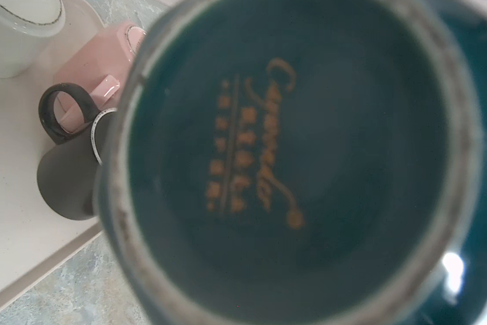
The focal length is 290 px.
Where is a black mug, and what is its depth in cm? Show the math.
Location: (68, 167)
Endpoints: (56, 212), (81, 87)
Size in pixels = √((81 − 56)² + (212 − 87)²) = 127 px
True size ≈ 11.6 cm
Depth = focal length × true size ÷ size in pixels = 290 × 11.6 ÷ 127 = 26.5 cm
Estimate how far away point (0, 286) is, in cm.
23.9
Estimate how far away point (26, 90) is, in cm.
30.6
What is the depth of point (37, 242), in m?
0.271
